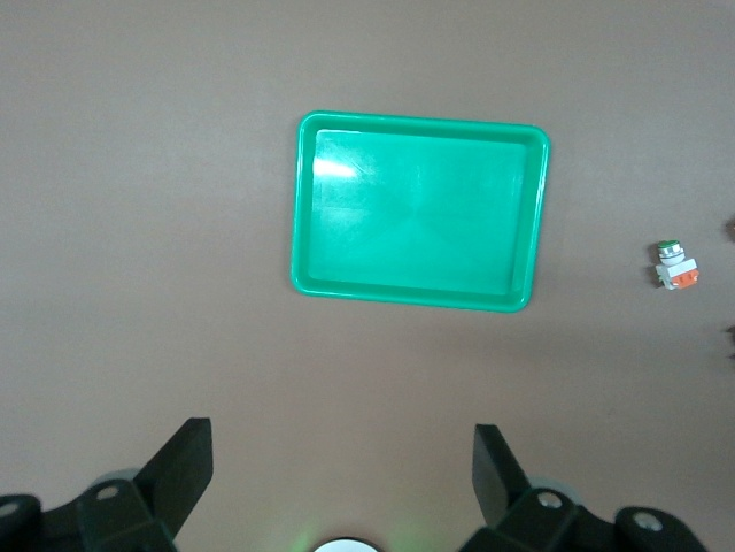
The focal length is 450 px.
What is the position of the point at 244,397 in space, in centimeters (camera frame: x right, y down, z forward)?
(-19.7, 18.1, 69.0)

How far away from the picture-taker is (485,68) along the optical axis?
59.7 centimetres

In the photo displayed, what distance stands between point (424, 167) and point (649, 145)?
0.308 metres

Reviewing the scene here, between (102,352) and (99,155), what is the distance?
0.297 metres

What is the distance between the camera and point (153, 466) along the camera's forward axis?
117mm

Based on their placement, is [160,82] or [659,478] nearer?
[160,82]

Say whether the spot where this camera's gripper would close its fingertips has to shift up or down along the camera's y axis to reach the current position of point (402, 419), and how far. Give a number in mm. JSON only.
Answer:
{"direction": "down", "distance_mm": 150}

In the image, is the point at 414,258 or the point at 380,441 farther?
the point at 380,441

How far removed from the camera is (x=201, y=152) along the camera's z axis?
2.074 ft

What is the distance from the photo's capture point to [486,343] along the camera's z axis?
659 millimetres

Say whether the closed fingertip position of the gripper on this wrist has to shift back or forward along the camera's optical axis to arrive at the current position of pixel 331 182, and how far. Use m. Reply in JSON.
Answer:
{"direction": "forward", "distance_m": 0.466}

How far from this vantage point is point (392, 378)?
0.674 metres

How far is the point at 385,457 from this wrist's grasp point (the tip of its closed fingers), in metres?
0.573

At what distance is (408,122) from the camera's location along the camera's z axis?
592 mm

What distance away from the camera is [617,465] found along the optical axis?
0.680 meters

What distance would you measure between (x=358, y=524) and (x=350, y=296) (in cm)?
38.2

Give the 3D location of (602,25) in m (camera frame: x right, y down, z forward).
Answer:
(0.305, -0.336, 0.581)

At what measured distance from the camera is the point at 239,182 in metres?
0.637

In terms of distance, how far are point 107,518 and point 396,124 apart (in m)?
0.572

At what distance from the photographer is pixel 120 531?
0.086 meters

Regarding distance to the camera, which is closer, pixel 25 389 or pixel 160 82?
pixel 160 82

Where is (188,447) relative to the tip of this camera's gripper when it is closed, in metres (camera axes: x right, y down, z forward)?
(-0.043, -0.013, -0.034)

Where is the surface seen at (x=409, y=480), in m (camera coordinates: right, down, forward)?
(0.060, 0.314, 0.700)

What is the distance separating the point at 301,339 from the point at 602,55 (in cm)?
57.3

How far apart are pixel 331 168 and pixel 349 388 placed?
12.86 inches
